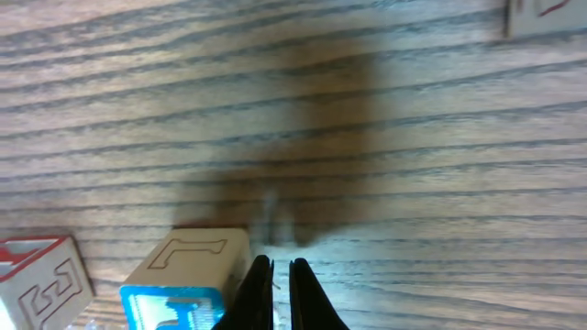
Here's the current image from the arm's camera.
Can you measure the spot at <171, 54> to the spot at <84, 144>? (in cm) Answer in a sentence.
The estimated distance from the spot at <84, 144> to the spot at <171, 54> is 4.6 centimetres.
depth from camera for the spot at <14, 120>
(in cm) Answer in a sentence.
From the viewpoint of this photo, the spot at <14, 120> is 10.2 centimetres away.
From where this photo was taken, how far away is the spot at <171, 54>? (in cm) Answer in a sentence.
The range from the camera to the spot at <171, 54> is 9.0 centimetres.
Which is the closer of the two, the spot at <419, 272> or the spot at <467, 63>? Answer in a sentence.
Comparing the spot at <419, 272> and the spot at <467, 63>, the smaller distance from the camera belongs to the spot at <467, 63>.
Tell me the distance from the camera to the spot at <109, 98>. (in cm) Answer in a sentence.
The camera is separated from the spot at <109, 98> by 9.6 centimetres.
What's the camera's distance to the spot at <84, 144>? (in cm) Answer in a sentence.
Looking through the camera, the spot at <84, 144> is about 10.2 centimetres away.
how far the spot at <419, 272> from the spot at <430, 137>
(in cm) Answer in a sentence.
The spot at <419, 272> and the spot at <430, 137> are 4.9 centimetres apart.
